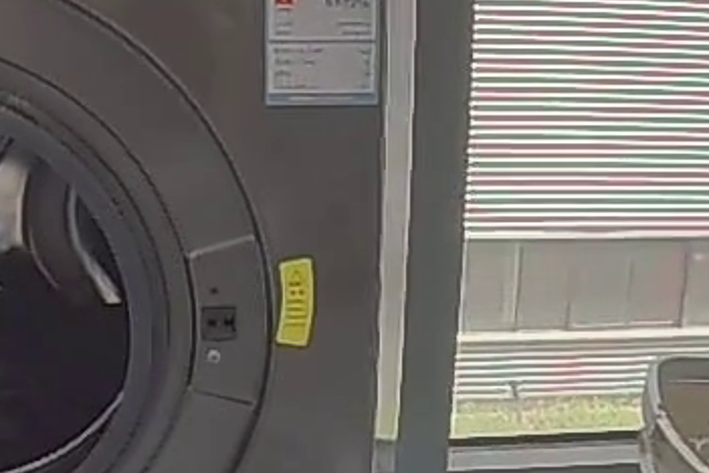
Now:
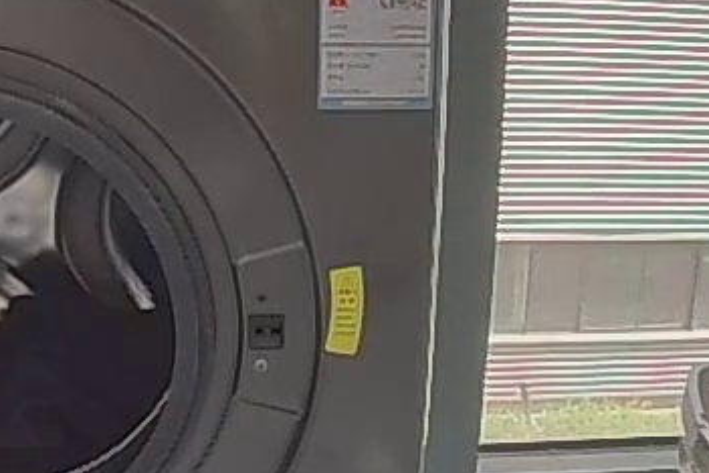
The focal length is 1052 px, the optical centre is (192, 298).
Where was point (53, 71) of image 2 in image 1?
[9, 70]
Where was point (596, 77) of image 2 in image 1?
[589, 72]
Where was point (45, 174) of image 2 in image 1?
[12, 172]
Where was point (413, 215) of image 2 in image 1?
[362, 209]
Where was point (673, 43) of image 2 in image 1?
[641, 40]
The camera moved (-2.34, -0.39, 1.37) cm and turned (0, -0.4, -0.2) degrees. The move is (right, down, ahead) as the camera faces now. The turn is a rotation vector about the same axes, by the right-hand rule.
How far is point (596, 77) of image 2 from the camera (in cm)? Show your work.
Match in image 1: (589, 72)
Lens distortion: too large to triangulate
Estimated depth ≈ 116.6 cm
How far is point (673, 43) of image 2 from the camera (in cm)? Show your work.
Match in image 1: (641, 40)
Lens distortion: too large to triangulate
Estimated depth ≈ 115.4 cm
